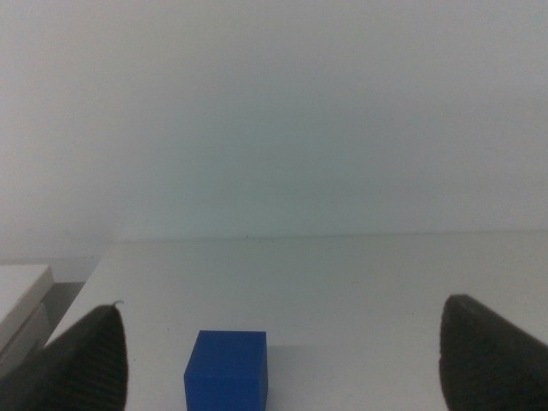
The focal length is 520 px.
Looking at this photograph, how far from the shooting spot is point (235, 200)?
0.626 meters

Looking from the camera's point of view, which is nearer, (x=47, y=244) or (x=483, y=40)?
(x=483, y=40)

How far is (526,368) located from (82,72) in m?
0.572

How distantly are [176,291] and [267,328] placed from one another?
117 mm

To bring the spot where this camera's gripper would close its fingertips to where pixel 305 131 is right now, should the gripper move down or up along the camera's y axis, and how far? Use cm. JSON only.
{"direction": "up", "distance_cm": 11.6}

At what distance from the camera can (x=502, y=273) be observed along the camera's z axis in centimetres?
54.9

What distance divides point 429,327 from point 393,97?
255 millimetres

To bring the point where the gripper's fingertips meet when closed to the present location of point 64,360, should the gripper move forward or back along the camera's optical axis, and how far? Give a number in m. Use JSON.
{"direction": "back", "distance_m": 0.030}

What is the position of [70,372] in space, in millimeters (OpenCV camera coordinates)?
(-35, 29, 89)

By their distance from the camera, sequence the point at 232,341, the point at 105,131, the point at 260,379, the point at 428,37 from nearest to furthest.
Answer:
1. the point at 260,379
2. the point at 232,341
3. the point at 428,37
4. the point at 105,131

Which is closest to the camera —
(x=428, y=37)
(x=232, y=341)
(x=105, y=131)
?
(x=232, y=341)

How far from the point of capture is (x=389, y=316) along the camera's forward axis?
481mm

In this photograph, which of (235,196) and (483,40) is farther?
(235,196)

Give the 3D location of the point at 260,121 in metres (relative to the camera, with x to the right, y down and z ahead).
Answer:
(-0.015, -0.096, 0.589)

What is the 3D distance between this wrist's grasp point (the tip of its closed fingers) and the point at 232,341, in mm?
252

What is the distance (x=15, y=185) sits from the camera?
2.033ft

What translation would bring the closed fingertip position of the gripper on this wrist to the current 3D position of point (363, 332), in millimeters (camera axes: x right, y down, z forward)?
(77, 81, 340)

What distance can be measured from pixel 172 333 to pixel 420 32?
397 mm

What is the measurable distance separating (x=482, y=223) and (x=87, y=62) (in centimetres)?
49.6

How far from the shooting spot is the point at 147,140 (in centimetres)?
59.8

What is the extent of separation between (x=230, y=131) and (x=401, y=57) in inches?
8.05

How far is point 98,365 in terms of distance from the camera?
0.333 ft

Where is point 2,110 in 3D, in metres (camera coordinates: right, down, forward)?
(-0.307, -0.108, 0.583)

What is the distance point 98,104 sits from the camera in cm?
58.2

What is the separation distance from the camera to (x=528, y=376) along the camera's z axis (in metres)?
0.084

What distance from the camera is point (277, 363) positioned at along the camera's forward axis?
16.61 inches

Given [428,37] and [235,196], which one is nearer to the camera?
[428,37]
